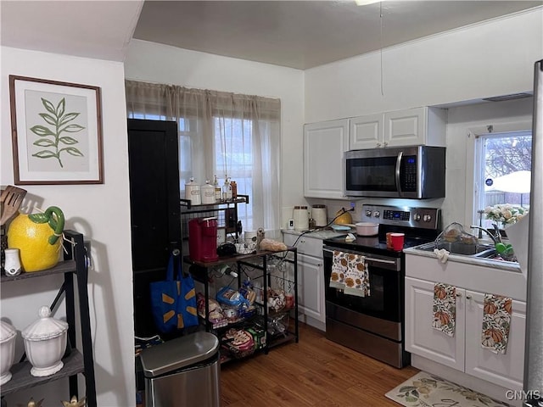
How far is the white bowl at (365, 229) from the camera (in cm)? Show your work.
Edge pixels: (355, 228), (378, 228)
True size ≈ 20.5 cm
Size in pixels = 378 - 355 = 23 px
Focal length ≈ 390 px
Depth = focal length · true size / size in pixels = 390 · 20.5 / 23 = 347.6 cm
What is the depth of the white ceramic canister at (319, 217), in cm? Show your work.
Edge pixels: (319, 204), (319, 227)
True size ≈ 23.1 cm
Size in pixels = 227 - 204 = 23 px
Depth = focal length · true size / size in pixels = 390 · 23.1 / 23 = 391.7 cm
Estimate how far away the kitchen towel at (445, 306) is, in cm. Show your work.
Edge pixels: (445, 284), (443, 333)
True size ≈ 33.0 cm
Size in pixels = √((445 - 443)² + (333 - 284)²) = 49 px
Depth = focal length · true size / size in pixels = 390 · 33.0 / 49 = 262.7 cm
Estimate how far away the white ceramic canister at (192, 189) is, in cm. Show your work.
Edge pixels: (192, 177), (193, 205)
True size ≈ 21.7 cm
Size in pixels = √((193 - 192)² + (205 - 177)²) = 28 px
Depth = focal length · true size / size in pixels = 390 · 21.7 / 28 = 302.2 cm
